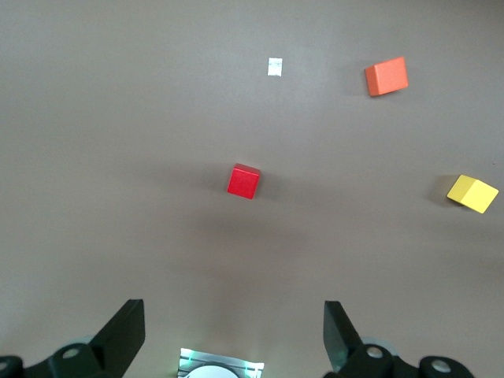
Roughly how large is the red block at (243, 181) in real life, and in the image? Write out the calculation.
True size ≈ 5.7 cm
Edges: (239, 196), (248, 166)
Apparent size = √((248 - 239)² + (196 - 166)²) = 31 px
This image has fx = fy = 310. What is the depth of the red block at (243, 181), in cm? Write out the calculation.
Depth = focal length · true size / apparent size = 310 · 5.7 / 31 = 57.0 cm
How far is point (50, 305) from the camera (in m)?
0.695
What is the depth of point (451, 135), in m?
0.562
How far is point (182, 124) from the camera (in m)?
0.575
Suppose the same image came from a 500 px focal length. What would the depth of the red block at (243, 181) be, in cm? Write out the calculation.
Depth = focal length · true size / apparent size = 500 · 5.7 / 31 = 91.9 cm
